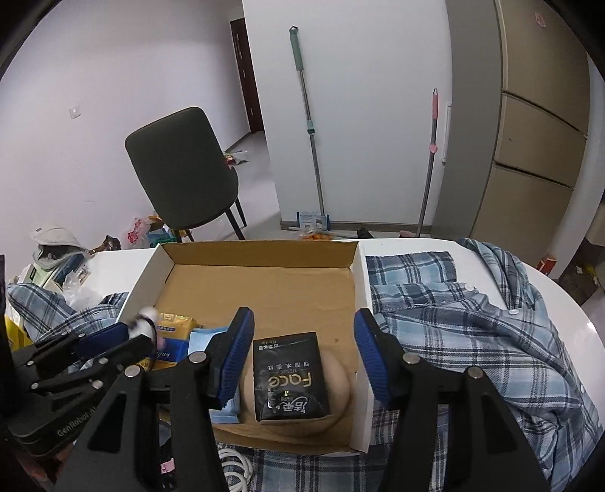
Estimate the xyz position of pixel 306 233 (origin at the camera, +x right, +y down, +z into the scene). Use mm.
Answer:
(29, -118, 1445)

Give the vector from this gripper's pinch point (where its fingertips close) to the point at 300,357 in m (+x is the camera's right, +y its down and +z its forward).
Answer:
(-0.002, 0.035, 0.019)

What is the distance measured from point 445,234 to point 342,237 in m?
0.61

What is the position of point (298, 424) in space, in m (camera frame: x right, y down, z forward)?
(-0.002, 0.120, 0.130)

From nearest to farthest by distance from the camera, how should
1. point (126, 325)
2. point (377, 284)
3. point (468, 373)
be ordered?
point (468, 373) → point (126, 325) → point (377, 284)

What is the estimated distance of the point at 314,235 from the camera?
1.40 meters

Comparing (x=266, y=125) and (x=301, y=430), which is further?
(x=266, y=125)

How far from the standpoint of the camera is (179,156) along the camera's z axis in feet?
2.46

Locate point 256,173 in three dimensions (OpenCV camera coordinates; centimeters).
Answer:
(-46.7, -83.4, 231.4)

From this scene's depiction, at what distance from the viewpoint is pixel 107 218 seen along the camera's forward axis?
1294 mm

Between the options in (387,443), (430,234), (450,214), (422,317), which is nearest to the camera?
(387,443)

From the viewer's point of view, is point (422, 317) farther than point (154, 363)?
Yes

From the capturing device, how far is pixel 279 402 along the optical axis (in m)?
0.12

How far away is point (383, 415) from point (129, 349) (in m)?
0.20

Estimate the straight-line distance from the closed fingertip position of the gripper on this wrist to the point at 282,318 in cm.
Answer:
9.0

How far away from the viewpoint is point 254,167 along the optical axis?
241.6 centimetres

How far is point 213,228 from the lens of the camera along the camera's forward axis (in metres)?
1.66

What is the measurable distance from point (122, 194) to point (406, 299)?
202.2 cm

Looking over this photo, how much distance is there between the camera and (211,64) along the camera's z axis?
2.15 metres

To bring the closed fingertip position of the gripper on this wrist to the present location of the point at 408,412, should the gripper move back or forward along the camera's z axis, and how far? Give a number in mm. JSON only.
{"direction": "back", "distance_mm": 79}

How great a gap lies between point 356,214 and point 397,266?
3.756 feet

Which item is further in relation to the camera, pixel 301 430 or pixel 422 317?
pixel 422 317

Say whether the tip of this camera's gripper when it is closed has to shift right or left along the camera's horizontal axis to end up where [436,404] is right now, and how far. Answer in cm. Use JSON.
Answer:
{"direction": "right", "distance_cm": 4.0}

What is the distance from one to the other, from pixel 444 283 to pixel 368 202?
3.692 ft

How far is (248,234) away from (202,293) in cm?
136.3

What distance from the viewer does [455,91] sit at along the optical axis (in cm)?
68.4

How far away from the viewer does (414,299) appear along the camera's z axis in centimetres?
21.1
